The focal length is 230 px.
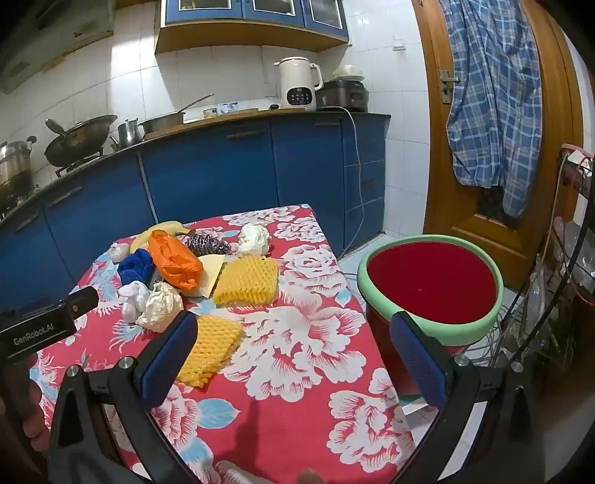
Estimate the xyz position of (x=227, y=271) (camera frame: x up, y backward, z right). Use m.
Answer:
(-0.034, -0.296, -0.092)

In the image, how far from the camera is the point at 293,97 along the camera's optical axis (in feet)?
2.895

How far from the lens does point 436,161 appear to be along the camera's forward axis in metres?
0.969

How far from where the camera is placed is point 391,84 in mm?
974

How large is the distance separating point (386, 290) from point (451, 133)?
90.3 cm

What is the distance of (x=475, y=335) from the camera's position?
200mm

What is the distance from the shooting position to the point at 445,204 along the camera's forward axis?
1026mm

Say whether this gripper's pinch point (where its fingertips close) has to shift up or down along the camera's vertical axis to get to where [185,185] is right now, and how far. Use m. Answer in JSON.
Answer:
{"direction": "up", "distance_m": 0.233}

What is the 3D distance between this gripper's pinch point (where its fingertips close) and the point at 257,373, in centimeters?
10.4

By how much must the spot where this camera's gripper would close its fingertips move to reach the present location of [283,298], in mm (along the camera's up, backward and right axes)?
(-27, -145, -17)

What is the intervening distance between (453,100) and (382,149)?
21.37 inches

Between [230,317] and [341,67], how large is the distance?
53.37 inches

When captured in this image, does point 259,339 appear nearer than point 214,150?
Yes

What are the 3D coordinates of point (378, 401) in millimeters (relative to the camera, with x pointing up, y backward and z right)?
(-127, -147, 67)

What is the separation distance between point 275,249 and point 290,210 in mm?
171

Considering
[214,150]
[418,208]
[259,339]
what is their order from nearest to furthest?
[259,339]
[214,150]
[418,208]

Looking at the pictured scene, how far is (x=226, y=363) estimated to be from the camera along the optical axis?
195 millimetres

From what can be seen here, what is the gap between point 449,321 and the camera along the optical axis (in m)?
0.396

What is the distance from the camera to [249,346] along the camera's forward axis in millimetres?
213

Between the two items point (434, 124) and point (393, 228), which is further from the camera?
point (393, 228)

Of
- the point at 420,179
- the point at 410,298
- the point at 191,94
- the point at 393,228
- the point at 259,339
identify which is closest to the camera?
the point at 259,339

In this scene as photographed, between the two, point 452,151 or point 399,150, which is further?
point 399,150

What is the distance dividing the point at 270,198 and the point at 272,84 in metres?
0.866

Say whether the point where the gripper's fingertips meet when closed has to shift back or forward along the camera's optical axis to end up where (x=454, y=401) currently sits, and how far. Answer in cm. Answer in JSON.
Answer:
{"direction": "back", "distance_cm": 8.6}

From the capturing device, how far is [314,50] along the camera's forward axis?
117.6 centimetres

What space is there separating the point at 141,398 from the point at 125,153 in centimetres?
70.8

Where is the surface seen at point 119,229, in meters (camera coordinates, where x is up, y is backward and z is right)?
(0.053, -0.563, -0.558)
